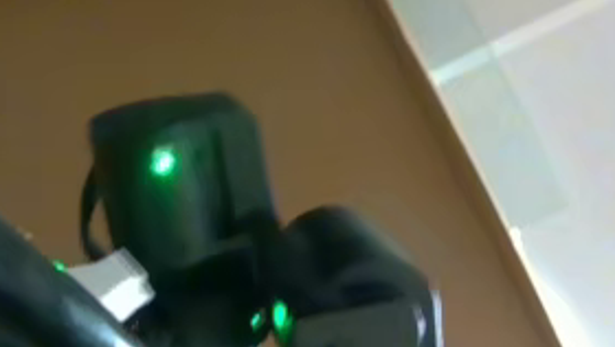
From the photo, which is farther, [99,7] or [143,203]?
[99,7]

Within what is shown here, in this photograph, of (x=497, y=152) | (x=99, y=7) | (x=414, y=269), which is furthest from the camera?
(x=497, y=152)

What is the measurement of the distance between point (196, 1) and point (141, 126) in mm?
732

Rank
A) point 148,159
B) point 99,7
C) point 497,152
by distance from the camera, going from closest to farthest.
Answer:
point 148,159, point 99,7, point 497,152

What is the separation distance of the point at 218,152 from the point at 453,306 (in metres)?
0.748

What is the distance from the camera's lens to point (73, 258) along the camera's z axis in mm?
952

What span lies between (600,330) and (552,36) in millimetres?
917

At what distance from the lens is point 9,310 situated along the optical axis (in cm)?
5.7

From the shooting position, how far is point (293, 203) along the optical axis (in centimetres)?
97.9

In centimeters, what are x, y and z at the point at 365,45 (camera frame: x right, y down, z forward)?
(7.4, -17.5, 99.2)

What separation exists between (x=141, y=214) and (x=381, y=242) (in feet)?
0.361

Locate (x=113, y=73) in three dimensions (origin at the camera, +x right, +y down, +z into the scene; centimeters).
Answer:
(-27.2, -14.0, 96.7)

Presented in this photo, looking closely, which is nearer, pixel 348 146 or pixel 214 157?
pixel 214 157

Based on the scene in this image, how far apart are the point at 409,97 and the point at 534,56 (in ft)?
4.755

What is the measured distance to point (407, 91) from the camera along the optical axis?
994 mm

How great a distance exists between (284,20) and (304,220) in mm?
682

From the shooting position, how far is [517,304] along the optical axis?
0.991 m

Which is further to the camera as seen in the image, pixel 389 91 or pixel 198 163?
pixel 389 91

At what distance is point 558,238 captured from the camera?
234.3 centimetres

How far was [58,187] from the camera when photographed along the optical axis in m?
0.956

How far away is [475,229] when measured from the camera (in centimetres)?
99.3

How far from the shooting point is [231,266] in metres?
0.317

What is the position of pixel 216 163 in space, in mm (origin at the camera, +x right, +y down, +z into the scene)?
(-39, -4, 297)
